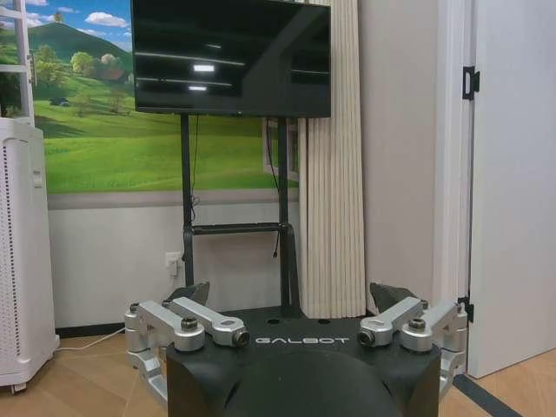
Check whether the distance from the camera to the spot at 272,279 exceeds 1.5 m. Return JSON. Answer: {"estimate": true}
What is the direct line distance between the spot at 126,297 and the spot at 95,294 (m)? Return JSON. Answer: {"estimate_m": 0.16}
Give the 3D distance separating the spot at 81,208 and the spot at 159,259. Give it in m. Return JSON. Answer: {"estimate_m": 0.48}
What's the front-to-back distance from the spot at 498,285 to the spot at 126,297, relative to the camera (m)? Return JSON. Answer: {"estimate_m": 0.42}
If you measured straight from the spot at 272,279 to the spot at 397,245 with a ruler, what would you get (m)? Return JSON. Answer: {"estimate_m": 0.75}
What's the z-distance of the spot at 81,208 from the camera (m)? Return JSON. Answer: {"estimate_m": 1.77}
